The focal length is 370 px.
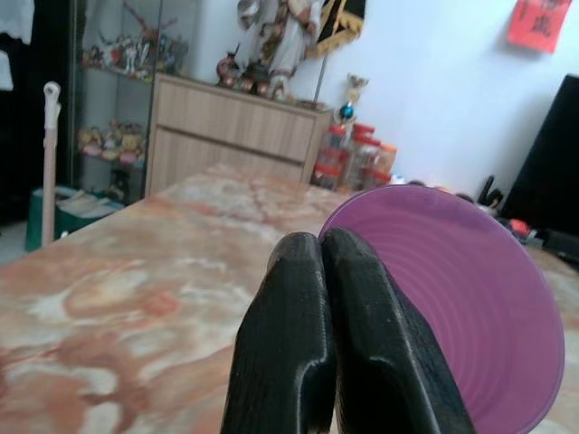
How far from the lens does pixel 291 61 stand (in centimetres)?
134.5

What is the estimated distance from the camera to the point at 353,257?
0.260 ft

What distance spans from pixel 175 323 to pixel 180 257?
4.88 inches

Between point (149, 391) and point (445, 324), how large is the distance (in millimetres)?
224

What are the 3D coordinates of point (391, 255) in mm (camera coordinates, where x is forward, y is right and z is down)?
(140, 38, 14)

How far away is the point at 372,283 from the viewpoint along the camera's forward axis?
70 mm

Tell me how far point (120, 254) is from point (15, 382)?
19.2 centimetres

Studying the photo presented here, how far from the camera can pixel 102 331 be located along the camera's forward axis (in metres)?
0.309

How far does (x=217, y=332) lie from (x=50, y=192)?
77.8 cm

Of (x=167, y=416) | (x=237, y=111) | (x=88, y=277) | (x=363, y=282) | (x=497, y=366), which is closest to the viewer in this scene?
(x=363, y=282)

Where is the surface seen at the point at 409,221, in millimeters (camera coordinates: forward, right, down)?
(138, 44, 2)

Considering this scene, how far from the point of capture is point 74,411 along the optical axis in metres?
0.238

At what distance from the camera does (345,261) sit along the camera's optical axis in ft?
0.257

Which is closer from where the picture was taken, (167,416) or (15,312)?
(167,416)

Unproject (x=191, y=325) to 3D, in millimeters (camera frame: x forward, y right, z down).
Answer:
(343, -93, 100)

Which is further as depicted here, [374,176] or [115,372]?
[374,176]

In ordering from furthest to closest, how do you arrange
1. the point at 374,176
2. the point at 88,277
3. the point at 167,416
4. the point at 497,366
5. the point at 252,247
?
the point at 374,176
the point at 252,247
the point at 88,277
the point at 167,416
the point at 497,366

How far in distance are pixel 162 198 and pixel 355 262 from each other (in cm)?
58.7

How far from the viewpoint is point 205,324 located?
0.350m

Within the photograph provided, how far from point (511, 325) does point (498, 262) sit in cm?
2.1

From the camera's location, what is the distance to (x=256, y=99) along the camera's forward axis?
1.154 metres

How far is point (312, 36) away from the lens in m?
1.350

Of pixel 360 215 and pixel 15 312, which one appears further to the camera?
pixel 15 312
